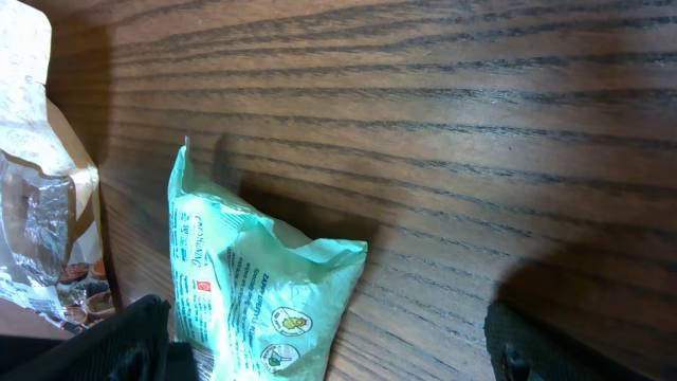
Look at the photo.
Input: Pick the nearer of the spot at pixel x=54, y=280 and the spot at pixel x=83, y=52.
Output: The spot at pixel x=83, y=52
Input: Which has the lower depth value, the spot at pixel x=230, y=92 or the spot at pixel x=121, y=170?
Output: The spot at pixel x=230, y=92
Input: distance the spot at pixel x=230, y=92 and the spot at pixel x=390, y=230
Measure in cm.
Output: Approximately 7.8 centimeters
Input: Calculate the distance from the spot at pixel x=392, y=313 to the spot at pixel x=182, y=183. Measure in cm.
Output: Approximately 8.3 centimeters
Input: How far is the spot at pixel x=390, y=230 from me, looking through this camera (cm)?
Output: Approximately 10.9 centimeters
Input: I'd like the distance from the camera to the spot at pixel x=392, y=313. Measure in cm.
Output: Approximately 11.7 centimeters
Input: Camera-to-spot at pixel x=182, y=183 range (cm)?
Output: Approximately 11.4 centimeters
